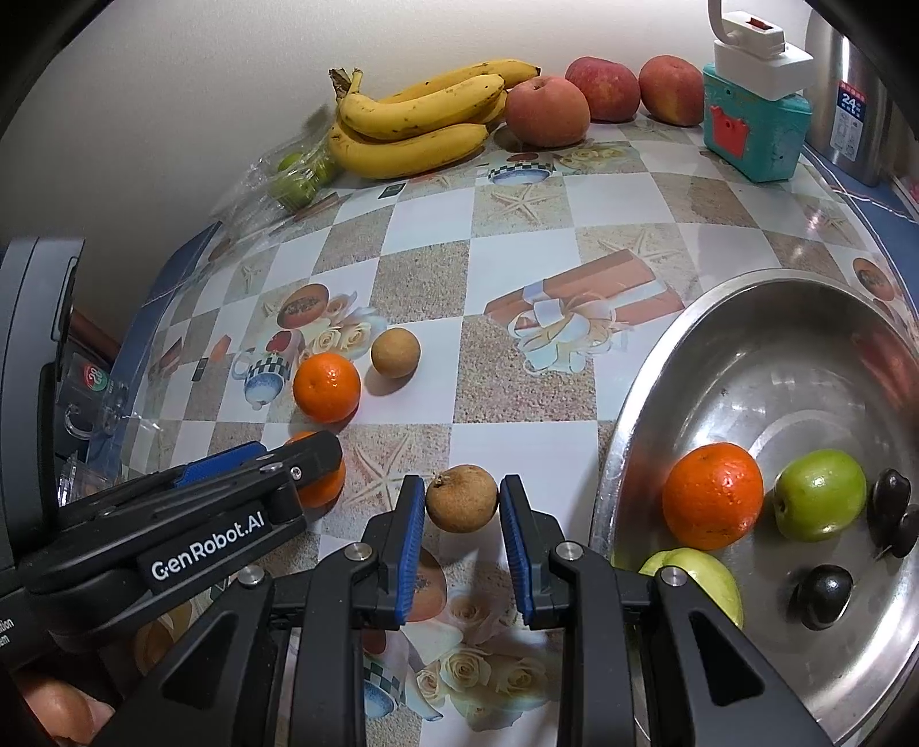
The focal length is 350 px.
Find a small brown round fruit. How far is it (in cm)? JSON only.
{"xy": [461, 506], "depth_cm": 11.4}
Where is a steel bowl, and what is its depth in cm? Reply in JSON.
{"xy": [632, 403], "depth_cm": 11.1}
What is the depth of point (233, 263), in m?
0.326
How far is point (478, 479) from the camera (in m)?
0.119
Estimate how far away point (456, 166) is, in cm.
26.3
